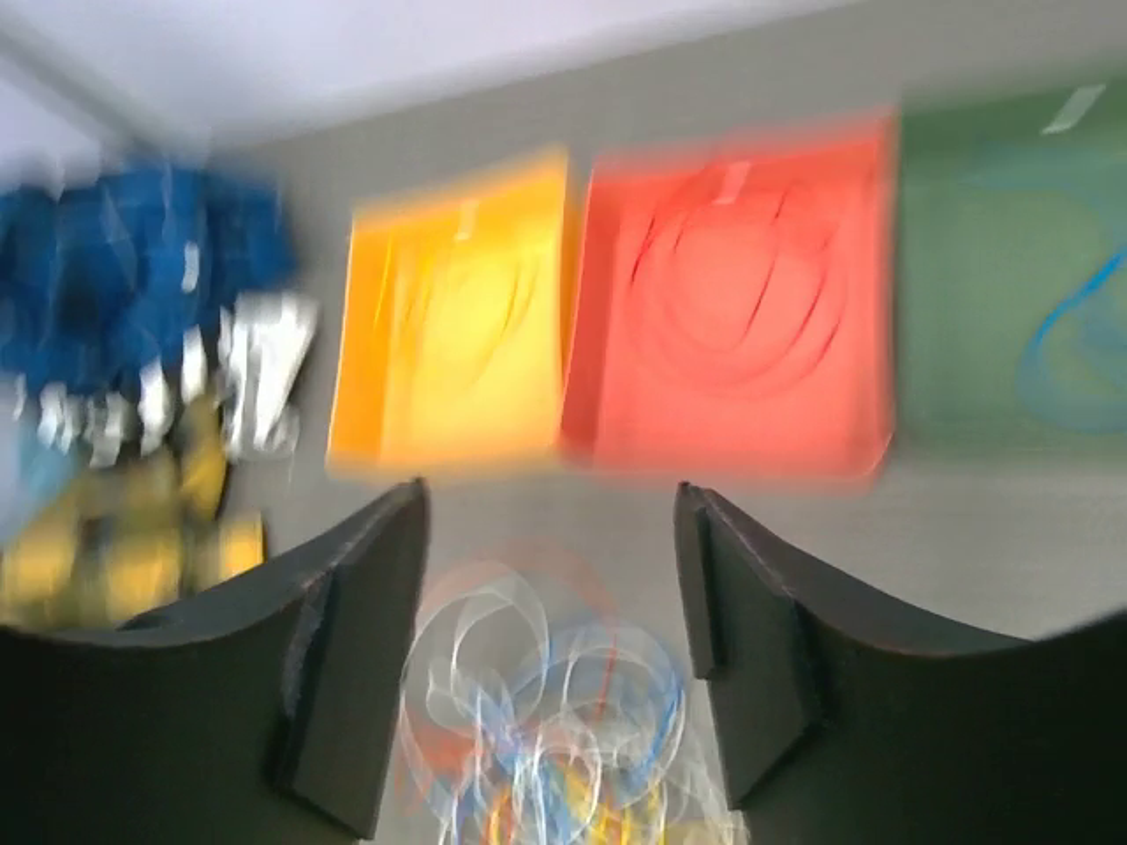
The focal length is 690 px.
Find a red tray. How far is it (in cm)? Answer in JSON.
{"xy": [729, 342], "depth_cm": 44.7}
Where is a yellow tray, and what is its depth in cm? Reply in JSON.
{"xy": [460, 271], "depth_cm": 55.5}
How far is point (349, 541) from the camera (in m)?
0.106
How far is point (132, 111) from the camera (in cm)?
71.4
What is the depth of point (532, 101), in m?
0.583
